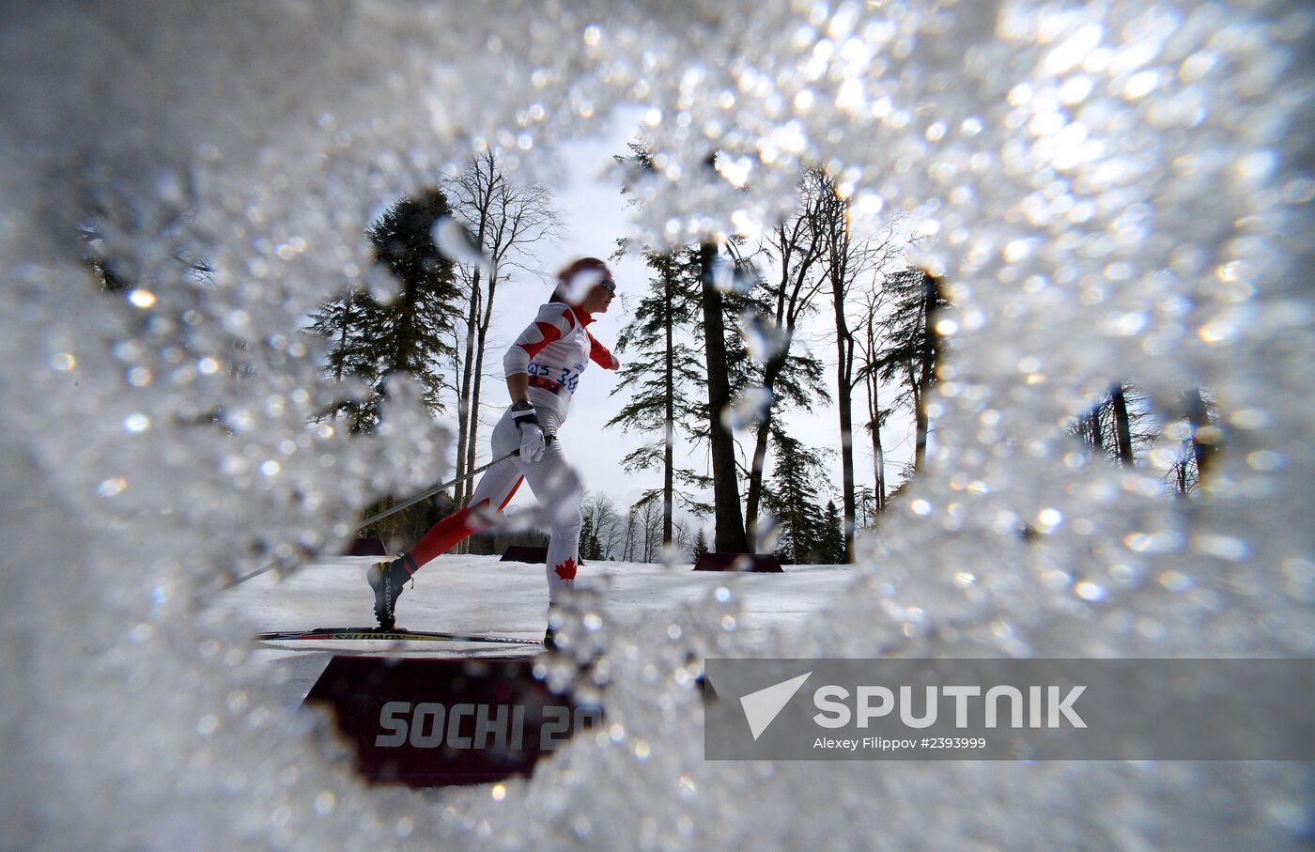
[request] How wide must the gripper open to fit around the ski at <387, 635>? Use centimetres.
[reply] approximately 4.8 centimetres
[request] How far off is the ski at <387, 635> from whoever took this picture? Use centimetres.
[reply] approximately 323.8 centimetres
